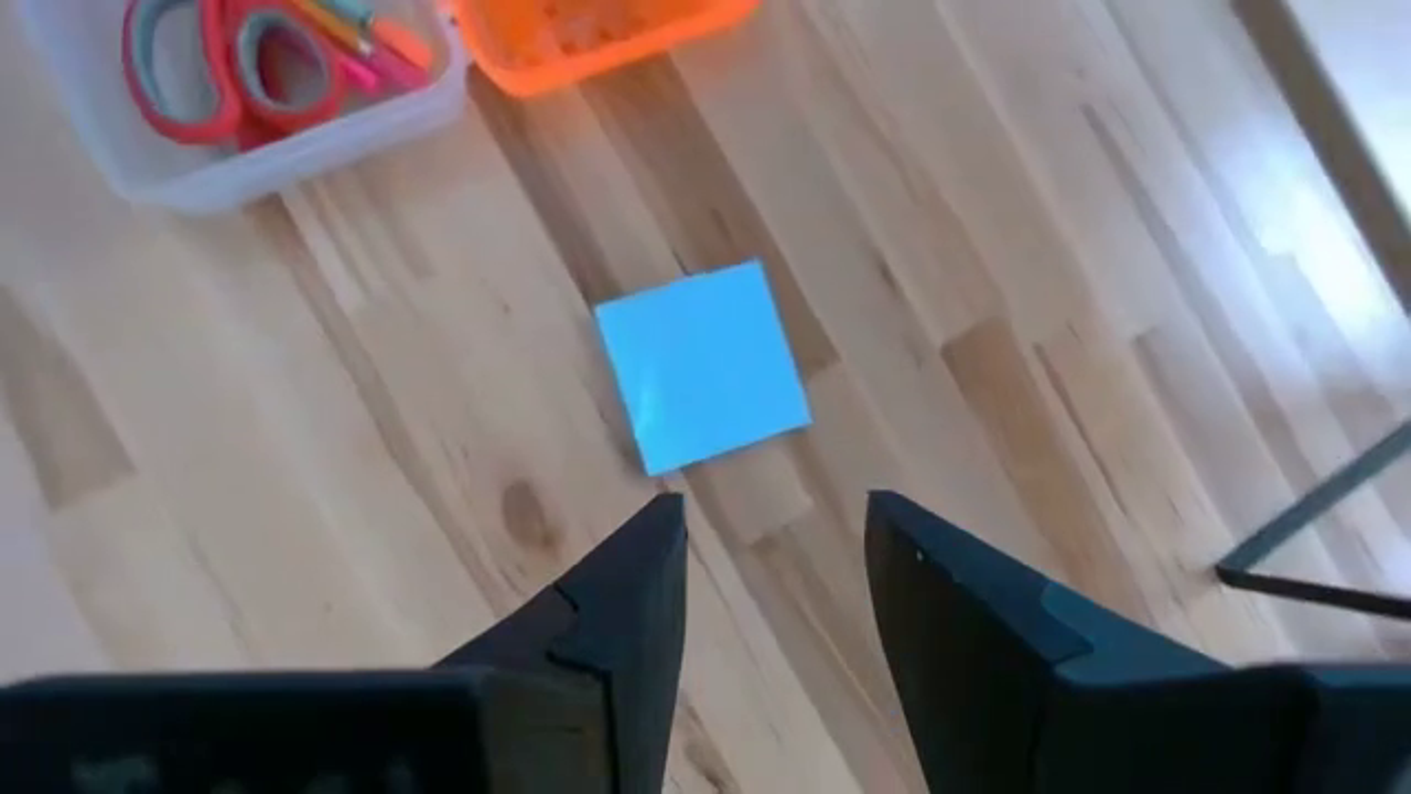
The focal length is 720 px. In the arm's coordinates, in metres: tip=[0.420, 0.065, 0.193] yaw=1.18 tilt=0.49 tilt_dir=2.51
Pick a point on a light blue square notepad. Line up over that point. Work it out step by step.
Light blue square notepad: pixel (693, 331)
Where the gripper would land: (683, 495)
Error right in the picture ≈ 0.003 m
Error up in the picture ≈ 0.071 m
Picture right, in the arm's axes = (cos(yaw), sin(yaw)) = (cos(1.18), sin(1.18)) = (0.381, 0.925)
Picture up, in the arm's axes = (-sin(yaw), cos(yaw)) = (-0.925, 0.381)
Move = error right × picture right + error up × picture up = 0.003 × (0.381, 0.925) + 0.071 × (-0.925, 0.381) = (-0.065, 0.030) m
Goal = tip + move = (0.420, 0.065) + (-0.065, 0.030) = (0.355, 0.095) m
Length of the move = √((-0.065)² + 0.030²) = 0.072 m
Lined up before the move (within 0.02 m)? 0.072 ≥ 0.02, so no
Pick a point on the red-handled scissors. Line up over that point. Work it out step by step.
Red-handled scissors: pixel (256, 117)
Where the gripper would land: (683, 495)
Error right in the picture ≈ -0.168 m
Error up in the picture ≈ 0.144 m
Picture right, in the arm's axes = (cos(yaw), sin(yaw)) = (cos(1.18), sin(1.18)) = (0.381, 0.925)
Picture up, in the arm's axes = (-sin(yaw), cos(yaw)) = (-0.925, 0.381)
Move = error right × picture right + error up × picture up = -0.168 × (0.381, 0.925) + 0.144 × (-0.925, 0.381) = (-0.197, -0.101) m
Goal = tip + move = (0.420, 0.065) + (-0.197, -0.101) = (0.223, -0.036) m
Length of the move = √((-0.197)² + (-0.101)²) = 0.221 m
Lined up before the move (within 0.02 m)? 0.221 ≥ 0.02, so no
